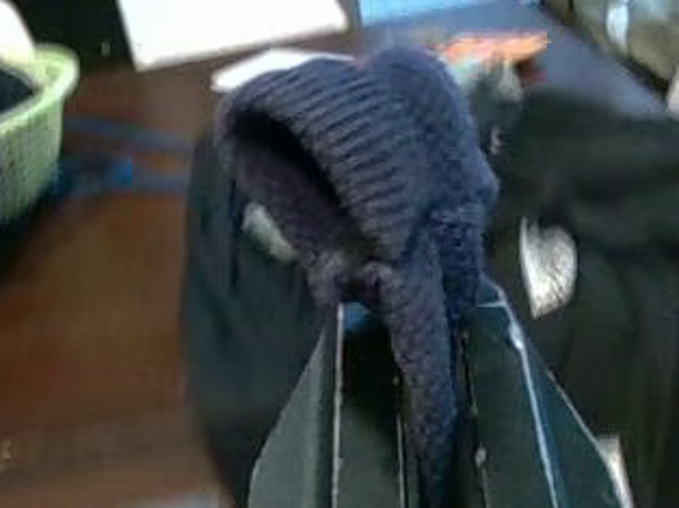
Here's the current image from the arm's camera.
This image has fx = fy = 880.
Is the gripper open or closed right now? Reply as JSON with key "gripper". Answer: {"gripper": "closed"}
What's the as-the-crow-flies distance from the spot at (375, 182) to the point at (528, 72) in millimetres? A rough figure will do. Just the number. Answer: 769
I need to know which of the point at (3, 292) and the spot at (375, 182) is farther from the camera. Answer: point at (3, 292)
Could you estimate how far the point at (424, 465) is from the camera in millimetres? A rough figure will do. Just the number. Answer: 75
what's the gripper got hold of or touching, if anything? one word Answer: fabric
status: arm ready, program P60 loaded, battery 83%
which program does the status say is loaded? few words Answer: program P60
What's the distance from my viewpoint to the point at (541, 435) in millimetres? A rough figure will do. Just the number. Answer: 75
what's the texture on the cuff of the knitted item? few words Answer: ribbed knit
